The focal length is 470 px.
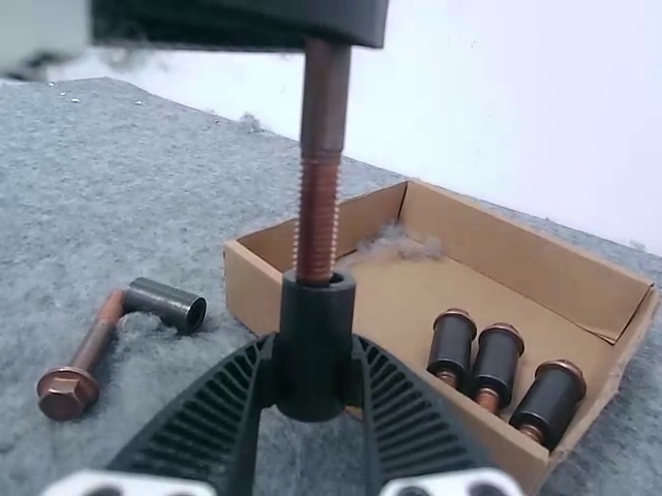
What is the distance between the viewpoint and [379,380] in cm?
10.6

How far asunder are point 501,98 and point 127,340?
37.0 centimetres

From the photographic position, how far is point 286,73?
54.1 centimetres

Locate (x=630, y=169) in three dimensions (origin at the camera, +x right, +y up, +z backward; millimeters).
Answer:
(248, 67, -400)

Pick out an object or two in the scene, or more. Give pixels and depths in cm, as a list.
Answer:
- cardboard box (497,247): 31.1 cm
- loose sleeve (168,302): 24.2 cm
- loose bolt (82,360): 20.1 cm

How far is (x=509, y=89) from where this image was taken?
42.2cm

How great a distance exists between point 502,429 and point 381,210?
0.209 metres

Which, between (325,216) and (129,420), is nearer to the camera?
(325,216)

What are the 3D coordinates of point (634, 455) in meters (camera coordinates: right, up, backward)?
(0.141, -0.099, -0.222)

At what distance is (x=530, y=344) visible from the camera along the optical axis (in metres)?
0.271

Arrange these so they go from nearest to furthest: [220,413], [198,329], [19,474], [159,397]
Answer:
[220,413] < [19,474] < [159,397] < [198,329]

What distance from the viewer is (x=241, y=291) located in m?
0.243

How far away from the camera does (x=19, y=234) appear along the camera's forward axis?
0.957 feet

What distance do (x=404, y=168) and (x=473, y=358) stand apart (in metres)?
0.290

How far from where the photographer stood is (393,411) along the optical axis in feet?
0.312

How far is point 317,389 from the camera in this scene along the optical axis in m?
0.116

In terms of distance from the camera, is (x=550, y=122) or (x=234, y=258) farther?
(x=550, y=122)

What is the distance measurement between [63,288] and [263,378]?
0.635 ft
